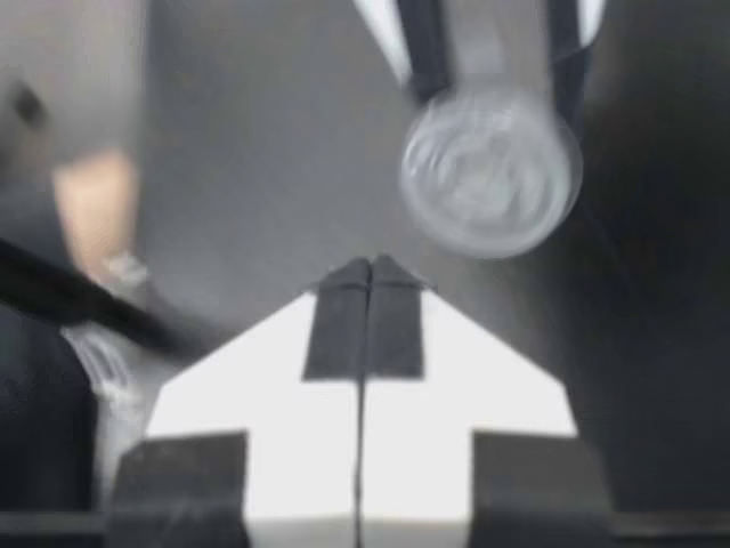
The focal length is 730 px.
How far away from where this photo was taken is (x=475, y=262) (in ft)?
0.95

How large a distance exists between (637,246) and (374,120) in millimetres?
139

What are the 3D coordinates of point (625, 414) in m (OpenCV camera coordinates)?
(0.088, 0.043, 0.242)

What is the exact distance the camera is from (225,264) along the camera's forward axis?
356mm

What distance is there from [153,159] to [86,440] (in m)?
0.16

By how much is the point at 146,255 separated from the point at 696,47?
0.906 ft

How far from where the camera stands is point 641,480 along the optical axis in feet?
0.76

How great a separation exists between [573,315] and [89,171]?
310 millimetres

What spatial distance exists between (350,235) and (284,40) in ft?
0.45

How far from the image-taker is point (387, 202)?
32.2cm

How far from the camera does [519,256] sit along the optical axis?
11.11 inches

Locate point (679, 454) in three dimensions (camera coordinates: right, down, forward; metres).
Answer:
(0.101, 0.054, 0.230)

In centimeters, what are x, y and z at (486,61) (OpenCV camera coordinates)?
(5.7, -10.1, 32.9)

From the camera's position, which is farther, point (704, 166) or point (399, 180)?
point (399, 180)

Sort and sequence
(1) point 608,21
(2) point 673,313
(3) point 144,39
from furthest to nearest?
(3) point 144,39 > (1) point 608,21 > (2) point 673,313

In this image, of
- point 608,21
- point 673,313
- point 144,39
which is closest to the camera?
point 673,313

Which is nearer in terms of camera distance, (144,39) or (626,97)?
(626,97)

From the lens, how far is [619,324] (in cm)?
25.4

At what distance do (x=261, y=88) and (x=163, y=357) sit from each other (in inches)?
5.98

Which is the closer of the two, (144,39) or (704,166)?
(704,166)

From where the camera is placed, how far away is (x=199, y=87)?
16.36 inches

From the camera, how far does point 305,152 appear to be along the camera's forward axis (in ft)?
1.17

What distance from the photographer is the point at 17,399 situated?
14.01 inches
